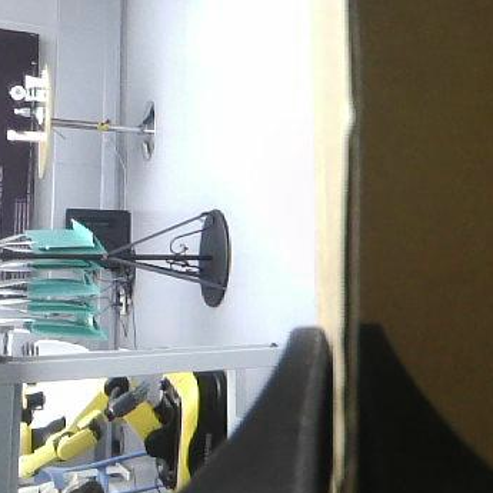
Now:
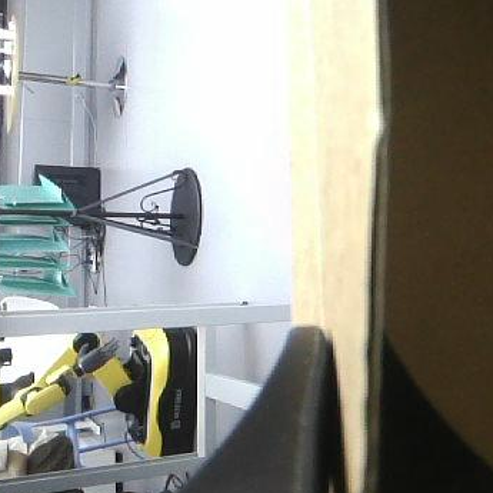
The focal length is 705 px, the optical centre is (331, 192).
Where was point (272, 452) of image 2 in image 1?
on the gripper
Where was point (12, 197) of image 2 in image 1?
[44, 242]
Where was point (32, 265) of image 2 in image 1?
[63, 308]
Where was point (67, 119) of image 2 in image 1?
[98, 163]
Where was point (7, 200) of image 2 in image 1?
[40, 245]
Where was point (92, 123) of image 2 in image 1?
[121, 167]
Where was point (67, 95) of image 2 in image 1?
[98, 139]
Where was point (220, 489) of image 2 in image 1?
on the gripper
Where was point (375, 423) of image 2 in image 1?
on the gripper
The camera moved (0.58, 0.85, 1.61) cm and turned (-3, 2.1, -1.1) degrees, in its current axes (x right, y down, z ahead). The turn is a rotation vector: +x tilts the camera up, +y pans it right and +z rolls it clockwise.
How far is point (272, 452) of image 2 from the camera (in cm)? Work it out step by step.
In image 1: it moves with the camera, so can't triangulate
Depth by eye: about 7.9 cm
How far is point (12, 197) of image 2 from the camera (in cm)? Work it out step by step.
In image 1: (44, 242)
Lens distortion: small
Without the rotation = (44, 242) rotated by (3, -2.1, 1.1) degrees = (13, 200)
Shift in y = 200 - 197 = 3 px, too small to triangulate
Depth by eye: about 449.1 cm
